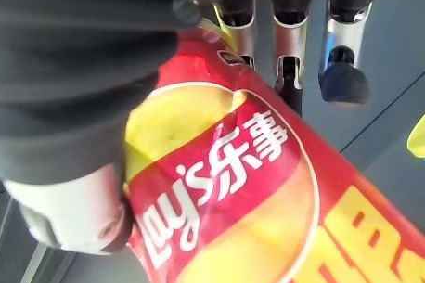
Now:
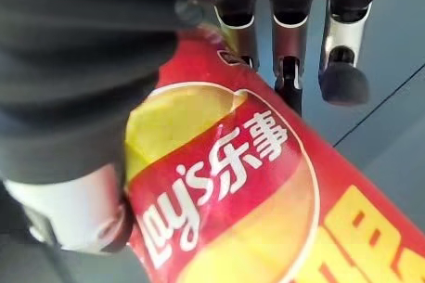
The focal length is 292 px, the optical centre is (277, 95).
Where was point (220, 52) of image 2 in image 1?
on the gripper
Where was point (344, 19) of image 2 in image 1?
on the gripper
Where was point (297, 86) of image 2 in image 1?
on the gripper
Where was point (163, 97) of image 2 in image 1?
moved
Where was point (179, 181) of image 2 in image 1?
moved
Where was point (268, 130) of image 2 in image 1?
moved
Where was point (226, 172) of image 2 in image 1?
moved
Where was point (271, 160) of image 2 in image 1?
moved
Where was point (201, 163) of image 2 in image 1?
moved
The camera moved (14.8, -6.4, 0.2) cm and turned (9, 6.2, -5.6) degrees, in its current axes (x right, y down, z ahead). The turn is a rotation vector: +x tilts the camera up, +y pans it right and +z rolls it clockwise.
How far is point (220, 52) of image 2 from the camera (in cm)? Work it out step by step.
In image 1: it moves with the camera, so can't triangulate
Depth by eye ≈ 10.2 cm
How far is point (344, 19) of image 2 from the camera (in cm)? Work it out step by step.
In image 1: it moves with the camera, so can't triangulate
Depth by eye ≈ 11.5 cm
